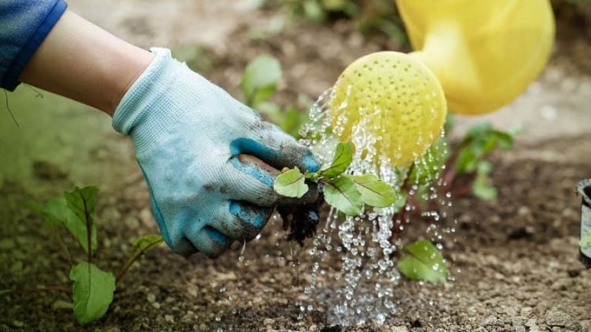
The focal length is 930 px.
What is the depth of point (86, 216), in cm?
71.1
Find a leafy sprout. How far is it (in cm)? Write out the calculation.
Position in the image: (85, 234)
Endpoints: (67, 192), (106, 311)
Span in pixels = √((106 − 67)² + (311 − 192)²) = 125 px
Actual span ≈ 9.5 cm
Distance = focal length × actual span ÷ span in pixels = 930 × 9.5 ÷ 125 = 70.7 cm
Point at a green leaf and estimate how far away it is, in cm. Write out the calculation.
Position in the image: (65, 220)
Endpoints: (27, 203), (97, 243)
Span in pixels = √((97 − 27)² + (243 − 203)²) = 81 px
Actual span ≈ 6.4 cm
Distance = focal length × actual span ÷ span in pixels = 930 × 6.4 ÷ 81 = 73.5 cm
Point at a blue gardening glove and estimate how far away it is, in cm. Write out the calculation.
Position in the image: (203, 157)
Endpoints: (143, 73), (257, 234)
Span in pixels = √((257 − 143)² + (234 − 73)²) = 197 px
Actual span ≈ 13.9 cm
Distance = focal length × actual span ÷ span in pixels = 930 × 13.9 ÷ 197 = 65.6 cm
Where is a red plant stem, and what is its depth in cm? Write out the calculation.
Position in the image: (88, 231)
Endpoints: (82, 194), (89, 269)
Span in pixels = √((89 − 82)² + (269 − 194)²) = 75 px
Actual span ≈ 5.8 cm
Distance = focal length × actual span ÷ span in pixels = 930 × 5.8 ÷ 75 = 71.9 cm
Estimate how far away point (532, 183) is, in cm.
96.7
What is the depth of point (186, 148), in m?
0.65
